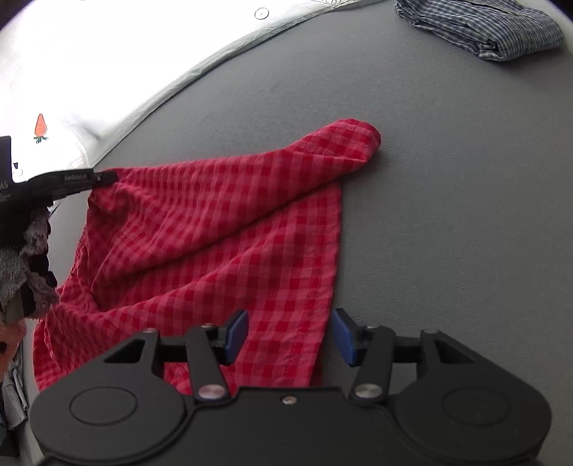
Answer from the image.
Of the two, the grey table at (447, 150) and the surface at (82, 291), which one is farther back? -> The surface at (82, 291), it's more distant.
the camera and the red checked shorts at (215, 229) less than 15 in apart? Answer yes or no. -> Yes
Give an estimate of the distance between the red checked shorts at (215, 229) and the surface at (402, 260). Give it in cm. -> That's roughly 16.2 cm.
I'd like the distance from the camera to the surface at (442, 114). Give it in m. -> Around 0.232 m.
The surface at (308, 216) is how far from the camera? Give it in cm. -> Close to 22.3 cm.
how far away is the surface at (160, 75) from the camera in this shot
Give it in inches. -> Close to 14.6 in.
